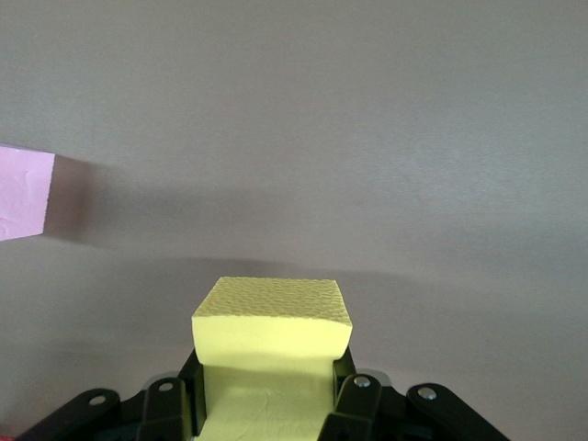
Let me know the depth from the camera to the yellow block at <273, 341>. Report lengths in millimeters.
approx. 123 mm
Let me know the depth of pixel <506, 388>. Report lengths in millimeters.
approx. 270 mm
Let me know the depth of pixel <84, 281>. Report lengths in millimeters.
approx. 262 mm
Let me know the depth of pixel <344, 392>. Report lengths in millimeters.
approx. 110 mm
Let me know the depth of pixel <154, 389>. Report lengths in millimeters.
approx. 113 mm
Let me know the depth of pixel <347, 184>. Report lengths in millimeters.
approx. 256 mm
